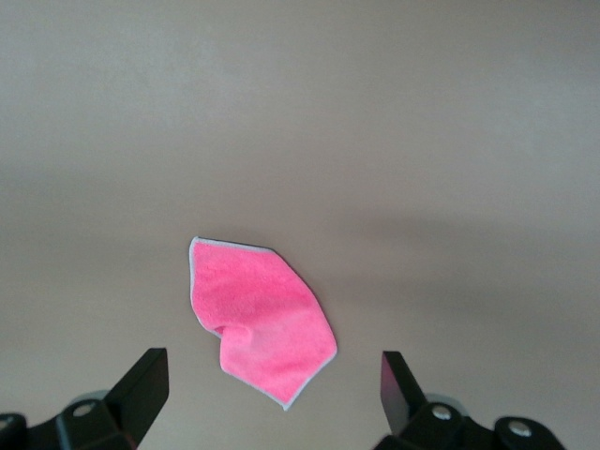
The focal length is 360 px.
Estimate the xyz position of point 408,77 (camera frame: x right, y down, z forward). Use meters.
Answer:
(0.122, -0.172, 0.417)

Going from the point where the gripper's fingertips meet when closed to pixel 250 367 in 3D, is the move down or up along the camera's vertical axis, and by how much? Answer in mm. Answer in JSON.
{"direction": "down", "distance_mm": 144}

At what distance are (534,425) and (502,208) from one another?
16.06 inches

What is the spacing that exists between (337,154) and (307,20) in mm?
154

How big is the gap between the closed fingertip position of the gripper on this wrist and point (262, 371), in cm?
39.1

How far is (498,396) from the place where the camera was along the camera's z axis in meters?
0.51

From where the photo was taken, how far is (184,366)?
0.53m

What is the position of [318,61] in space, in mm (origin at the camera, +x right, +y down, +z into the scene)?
(18, -191, 417)

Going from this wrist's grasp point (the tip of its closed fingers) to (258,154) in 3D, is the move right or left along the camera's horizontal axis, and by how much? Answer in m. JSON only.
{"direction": "left", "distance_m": 0.044}

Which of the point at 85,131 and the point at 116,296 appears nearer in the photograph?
the point at 85,131

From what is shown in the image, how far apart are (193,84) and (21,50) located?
211 millimetres

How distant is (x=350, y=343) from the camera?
50.6 centimetres

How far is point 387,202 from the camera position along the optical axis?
45.4 centimetres

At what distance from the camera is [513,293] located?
47.6 centimetres

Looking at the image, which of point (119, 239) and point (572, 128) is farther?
point (119, 239)

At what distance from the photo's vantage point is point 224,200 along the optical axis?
46.5 centimetres

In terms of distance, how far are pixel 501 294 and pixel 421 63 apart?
31.2 centimetres

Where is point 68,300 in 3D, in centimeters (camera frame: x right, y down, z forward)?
(-33.2, 10.5, 51.2)

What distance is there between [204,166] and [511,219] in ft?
1.28

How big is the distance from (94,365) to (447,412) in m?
0.58

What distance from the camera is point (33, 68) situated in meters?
0.44

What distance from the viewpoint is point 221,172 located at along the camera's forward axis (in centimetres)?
45.6

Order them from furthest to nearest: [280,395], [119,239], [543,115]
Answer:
[280,395] > [119,239] > [543,115]

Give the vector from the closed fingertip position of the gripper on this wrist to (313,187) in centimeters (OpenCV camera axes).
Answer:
(2.5, -10.8, 29.1)

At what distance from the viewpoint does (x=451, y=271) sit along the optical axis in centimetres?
47.2

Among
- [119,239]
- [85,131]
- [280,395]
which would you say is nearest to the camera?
[85,131]
